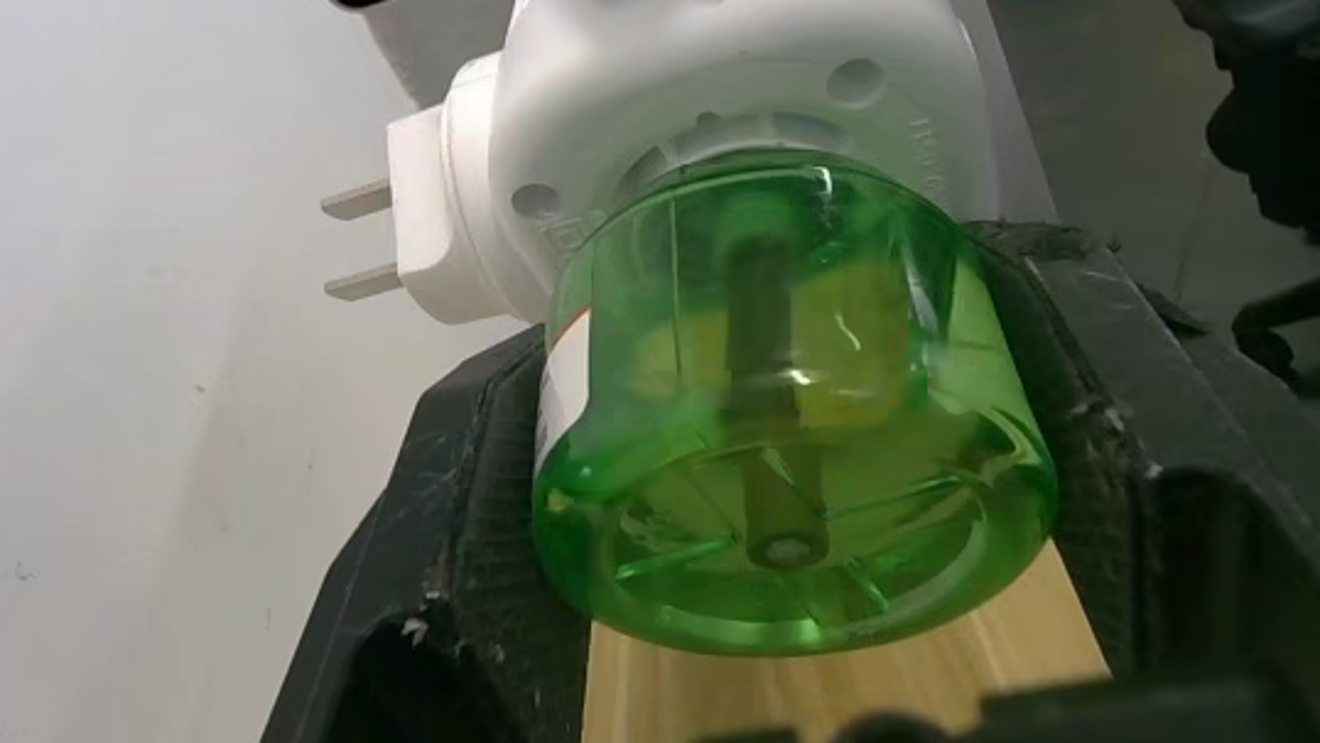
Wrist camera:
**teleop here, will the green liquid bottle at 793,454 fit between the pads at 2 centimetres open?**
Nope

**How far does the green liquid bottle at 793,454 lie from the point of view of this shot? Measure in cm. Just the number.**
7.1

